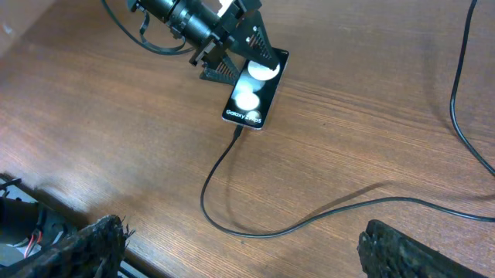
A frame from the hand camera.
- find the forward offset of the phone near (250, 101) from the fingertips along the gripper's axis
Tell me briefly.
- 0.341 m forward.
- Left/right offset of the phone near (250, 101) with respect to the end effector? Answer in a sentence.
- It's 0.006 m right.
